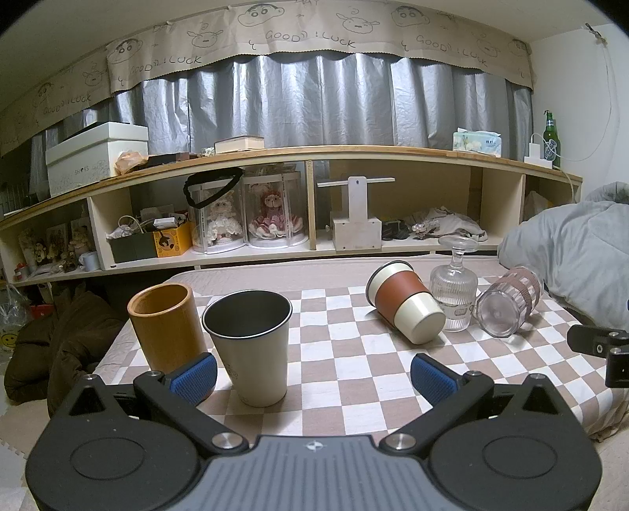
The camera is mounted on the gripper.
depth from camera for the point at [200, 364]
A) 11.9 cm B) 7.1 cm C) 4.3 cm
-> A)
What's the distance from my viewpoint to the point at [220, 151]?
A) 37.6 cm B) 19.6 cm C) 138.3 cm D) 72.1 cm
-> D)
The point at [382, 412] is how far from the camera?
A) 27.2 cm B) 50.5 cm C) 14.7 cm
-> A)
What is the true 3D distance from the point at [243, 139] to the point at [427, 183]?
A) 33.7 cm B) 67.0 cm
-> B)
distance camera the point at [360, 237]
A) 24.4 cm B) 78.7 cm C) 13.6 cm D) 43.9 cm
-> B)
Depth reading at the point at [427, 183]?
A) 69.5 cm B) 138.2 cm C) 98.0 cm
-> C)
